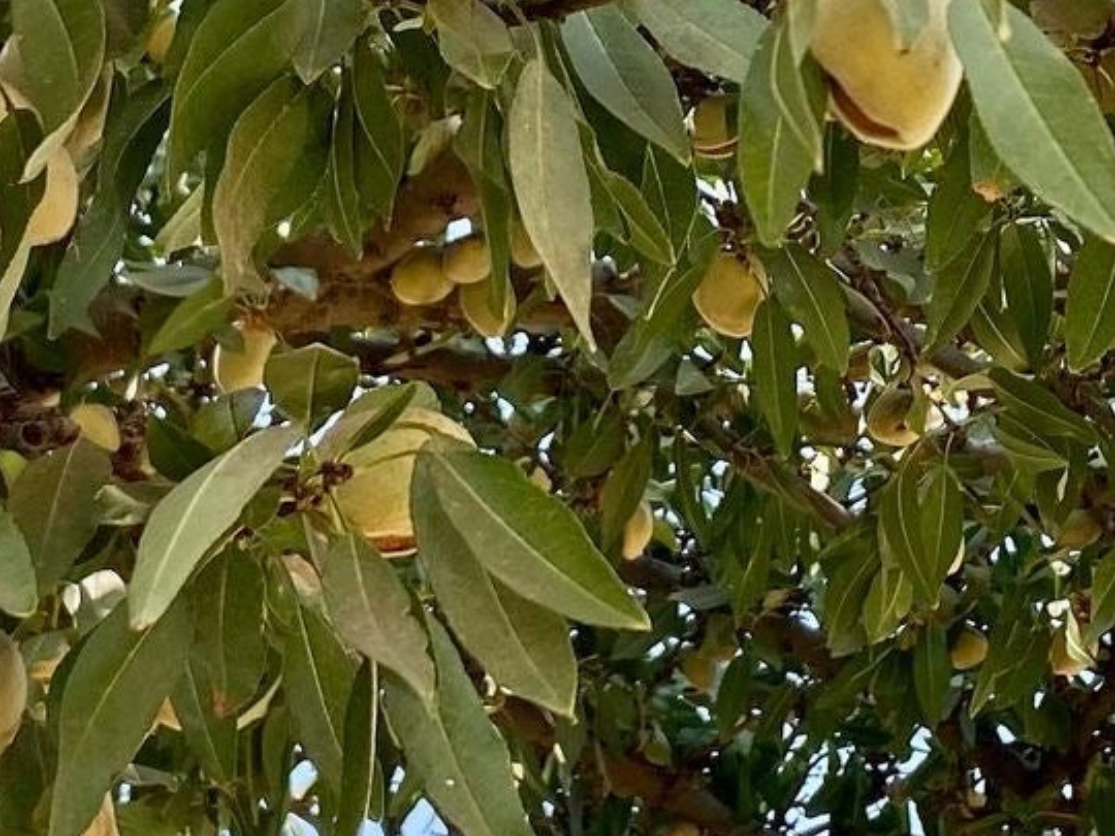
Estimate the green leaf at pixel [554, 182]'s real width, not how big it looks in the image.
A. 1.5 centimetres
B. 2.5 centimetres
A

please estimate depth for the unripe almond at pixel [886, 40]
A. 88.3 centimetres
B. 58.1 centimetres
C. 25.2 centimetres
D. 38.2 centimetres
B

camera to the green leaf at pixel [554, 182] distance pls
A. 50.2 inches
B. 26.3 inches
B

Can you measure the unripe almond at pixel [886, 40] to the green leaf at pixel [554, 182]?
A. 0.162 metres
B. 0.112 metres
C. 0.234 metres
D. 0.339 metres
B

